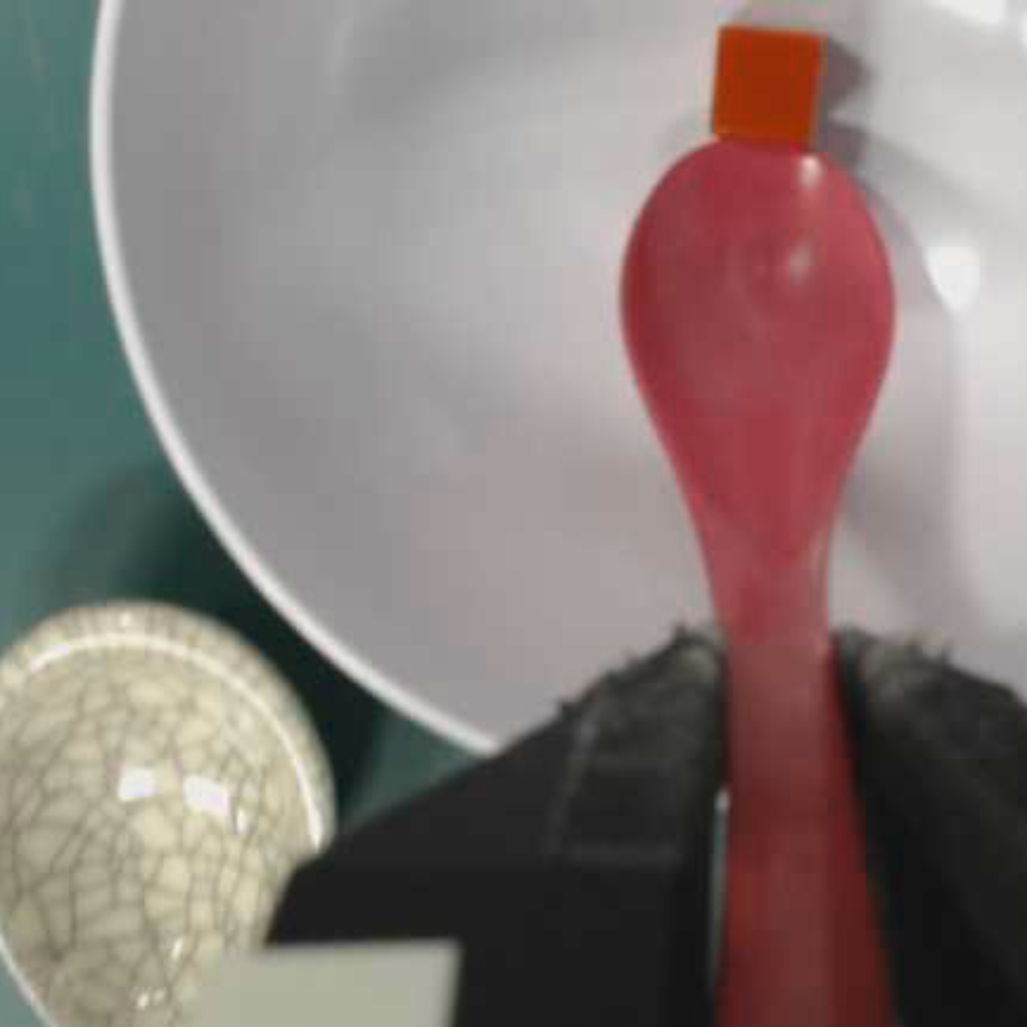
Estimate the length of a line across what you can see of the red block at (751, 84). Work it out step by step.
Actual size: about 1.4 cm
Edge pixels: (714, 81), (818, 92)
Size in the image = sqrt((818 - 714)^2 + (92 - 81)^2) = 105 px
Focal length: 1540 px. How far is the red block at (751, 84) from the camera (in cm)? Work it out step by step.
Depth = focal length * actual size / size in the image = 1540 * 1.4 / 105 = 20.5 cm
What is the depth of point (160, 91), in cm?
18.8
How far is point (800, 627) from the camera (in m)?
0.156
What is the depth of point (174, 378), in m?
0.193
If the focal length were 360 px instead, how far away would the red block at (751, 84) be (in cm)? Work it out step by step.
Depth = focal length * actual size / size in the image = 360 * 1.4 / 105 = 4.8 cm
